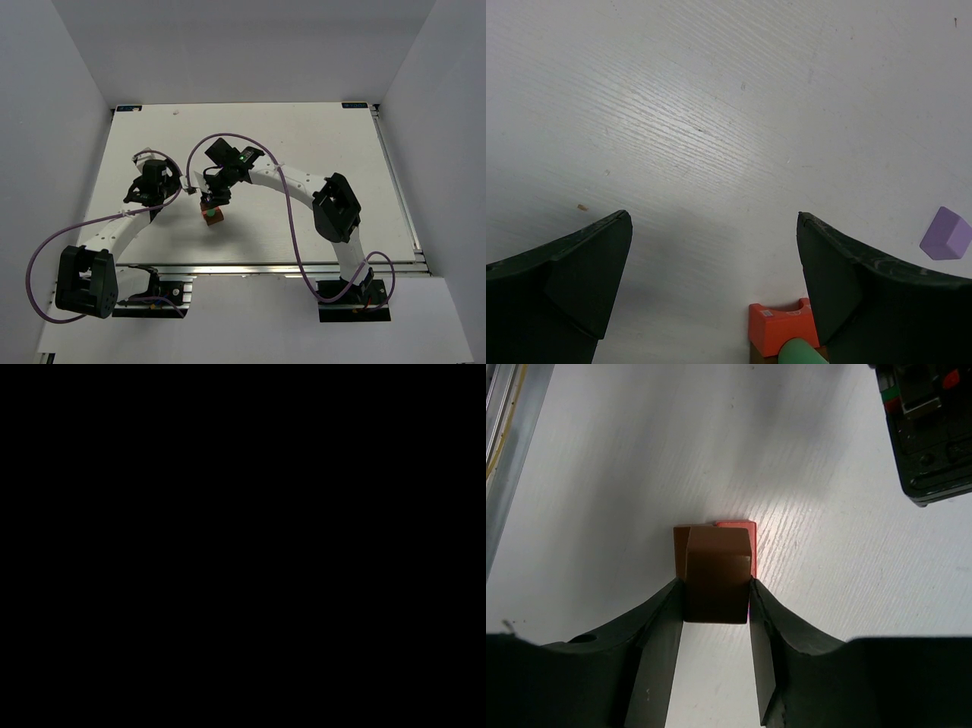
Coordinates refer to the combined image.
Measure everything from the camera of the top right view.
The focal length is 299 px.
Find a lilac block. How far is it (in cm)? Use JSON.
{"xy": [945, 234], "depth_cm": 30.0}
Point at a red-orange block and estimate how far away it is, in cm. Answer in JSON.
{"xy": [778, 327], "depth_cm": 22.8}
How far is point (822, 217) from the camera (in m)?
0.271
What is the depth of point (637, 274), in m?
0.220
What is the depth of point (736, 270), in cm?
24.6
